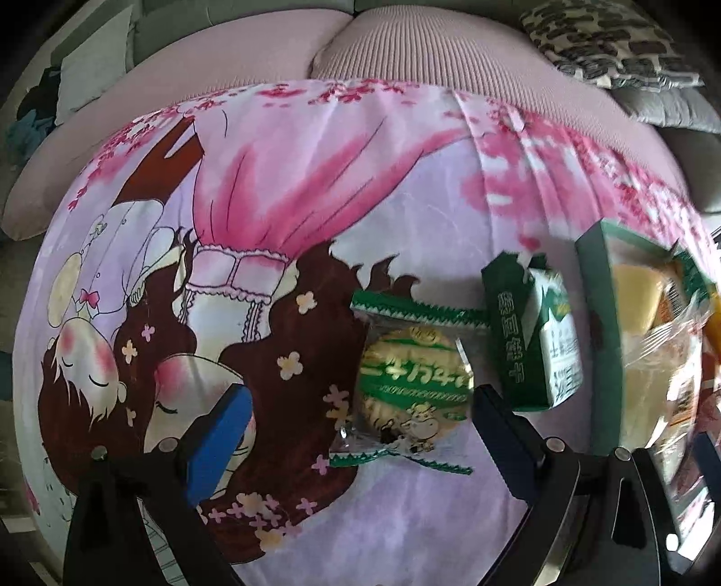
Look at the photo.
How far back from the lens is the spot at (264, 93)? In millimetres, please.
187 millimetres
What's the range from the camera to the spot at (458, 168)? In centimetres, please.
15.4 centimetres
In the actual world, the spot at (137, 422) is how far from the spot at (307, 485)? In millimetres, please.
107 millimetres
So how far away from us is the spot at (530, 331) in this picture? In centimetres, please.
9.5 centimetres
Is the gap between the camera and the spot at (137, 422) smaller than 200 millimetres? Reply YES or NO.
YES
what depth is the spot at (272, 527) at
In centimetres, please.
10.0 centimetres
